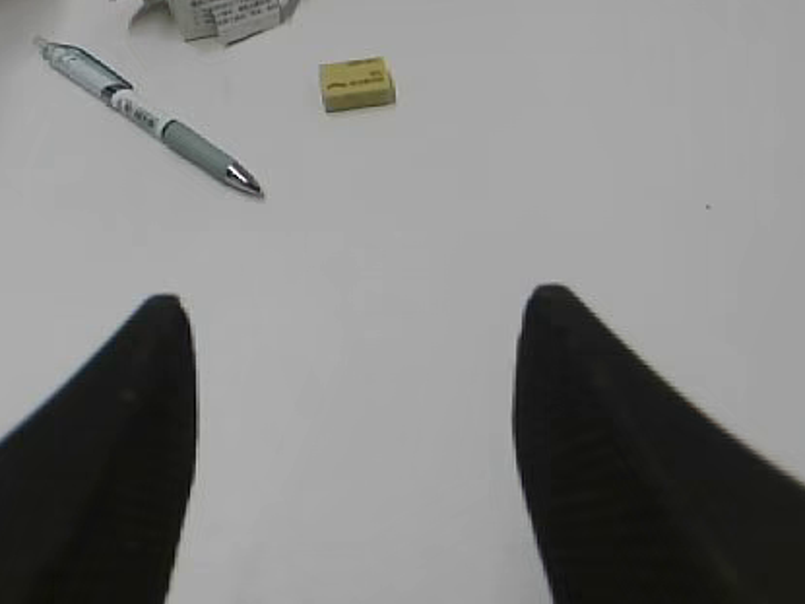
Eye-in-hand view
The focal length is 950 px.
Measured across, the eraser near (354, 84) comes to 32 millimetres.
Measured point to point, the eraser near (354, 84) and the pen near (74, 63) are 134 millimetres apart.
The estimated depth of the eraser near (354, 84) from the camera is 439 millimetres.
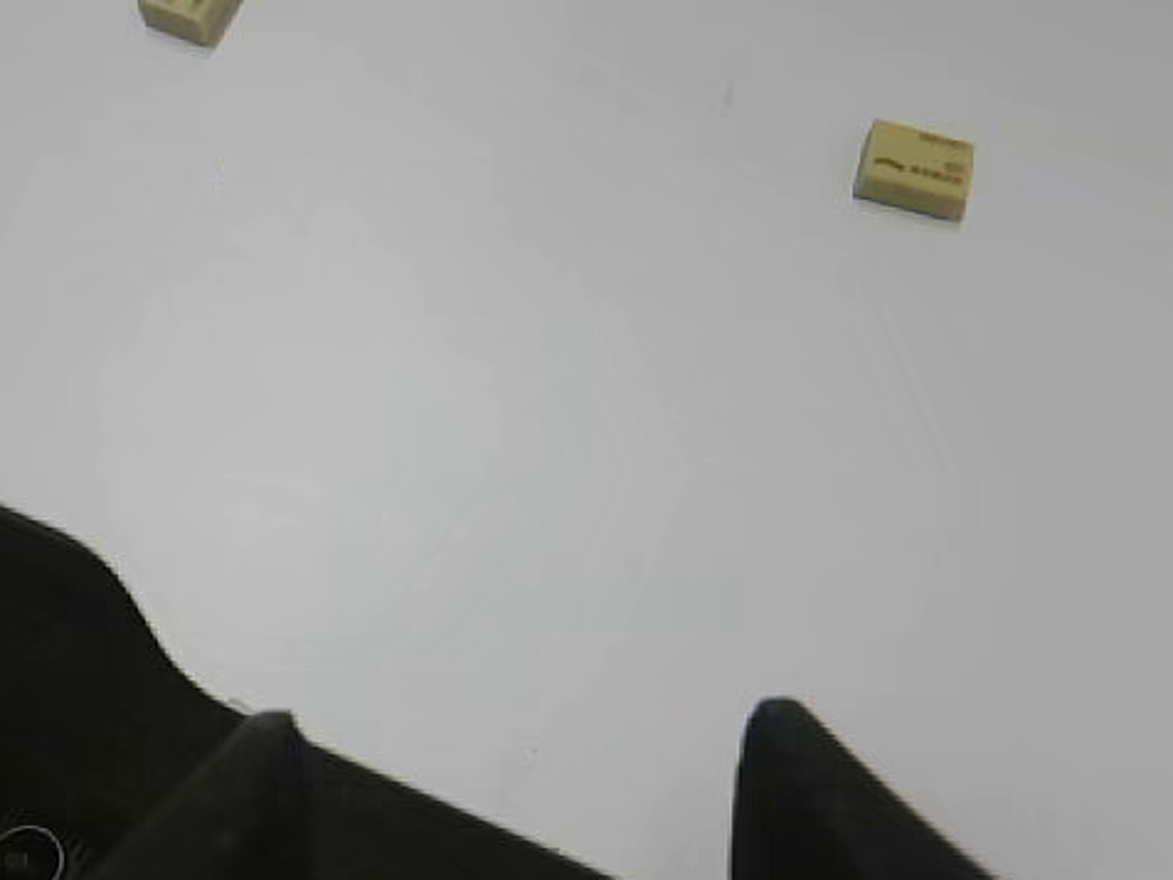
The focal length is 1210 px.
The estimated depth of the eraser near (915, 171) from the camera is 361 millimetres.
